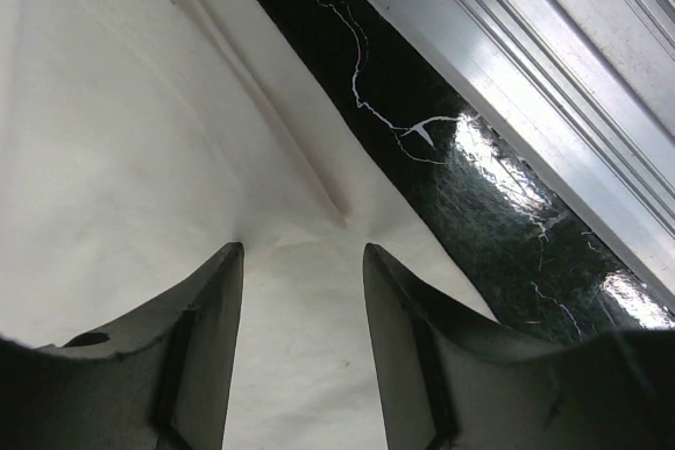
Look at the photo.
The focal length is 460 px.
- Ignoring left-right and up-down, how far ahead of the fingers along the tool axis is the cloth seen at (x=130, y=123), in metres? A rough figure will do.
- Roughly 0.04 m.
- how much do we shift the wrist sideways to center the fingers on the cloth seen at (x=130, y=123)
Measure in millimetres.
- It comes to 57 mm left.
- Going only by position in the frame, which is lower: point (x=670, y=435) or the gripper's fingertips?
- Point (x=670, y=435) is lower in the frame.
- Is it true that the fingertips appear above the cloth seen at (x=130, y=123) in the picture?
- No.
